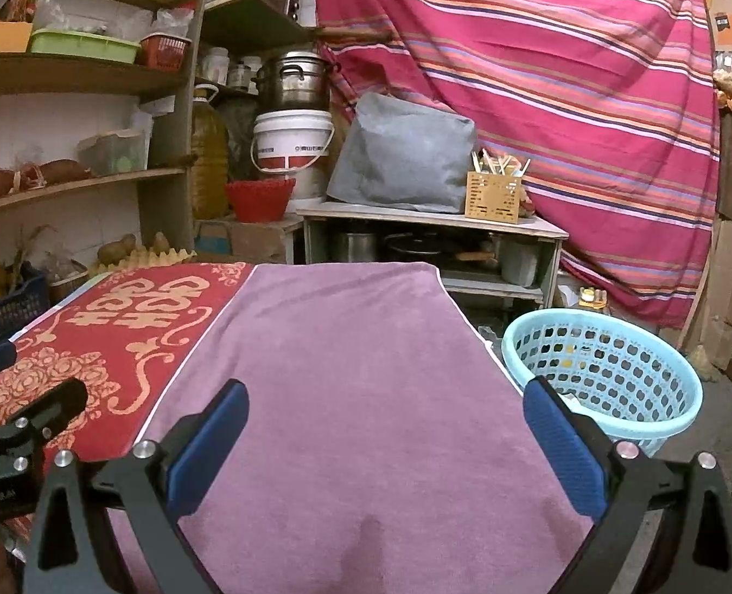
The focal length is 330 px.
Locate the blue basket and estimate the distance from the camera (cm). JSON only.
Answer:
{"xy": [609, 376], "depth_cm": 37.5}

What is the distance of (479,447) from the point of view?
21.8 cm

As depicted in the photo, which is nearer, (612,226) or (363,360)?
(363,360)

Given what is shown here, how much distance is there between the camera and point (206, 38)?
2.940ft

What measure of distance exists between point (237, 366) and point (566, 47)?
1.41 m

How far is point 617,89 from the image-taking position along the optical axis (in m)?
0.84

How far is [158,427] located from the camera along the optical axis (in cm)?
22.2

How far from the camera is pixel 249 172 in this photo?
3.795 ft

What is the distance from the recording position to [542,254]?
0.85 m

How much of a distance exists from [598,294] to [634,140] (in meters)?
0.66

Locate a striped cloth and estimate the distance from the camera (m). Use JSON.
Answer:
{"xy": [546, 67], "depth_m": 0.889}

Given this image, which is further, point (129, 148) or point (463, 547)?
point (129, 148)

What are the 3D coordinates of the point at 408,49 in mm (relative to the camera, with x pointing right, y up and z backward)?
(150, 949, -1018)

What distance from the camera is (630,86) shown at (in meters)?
0.81

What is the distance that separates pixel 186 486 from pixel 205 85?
1238 millimetres

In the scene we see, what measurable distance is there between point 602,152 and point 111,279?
1550mm

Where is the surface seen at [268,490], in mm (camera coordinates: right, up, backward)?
(-64, -125, -183)

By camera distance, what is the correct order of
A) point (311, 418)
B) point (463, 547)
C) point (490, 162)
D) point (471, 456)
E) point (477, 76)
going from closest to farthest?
point (463, 547) → point (471, 456) → point (311, 418) → point (490, 162) → point (477, 76)

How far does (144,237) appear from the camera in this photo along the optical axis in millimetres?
972
